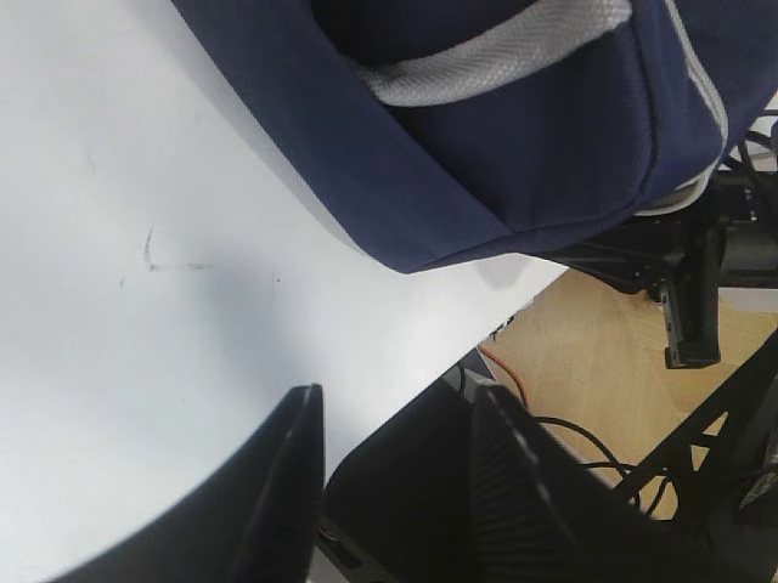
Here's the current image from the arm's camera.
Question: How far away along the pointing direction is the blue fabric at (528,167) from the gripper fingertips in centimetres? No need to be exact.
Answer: Roughly 10 centimeters ahead of the tips.

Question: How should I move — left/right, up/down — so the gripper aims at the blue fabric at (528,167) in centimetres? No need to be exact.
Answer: Move 4 centimeters right and 4 centimeters up to align with the blue fabric at (528,167).

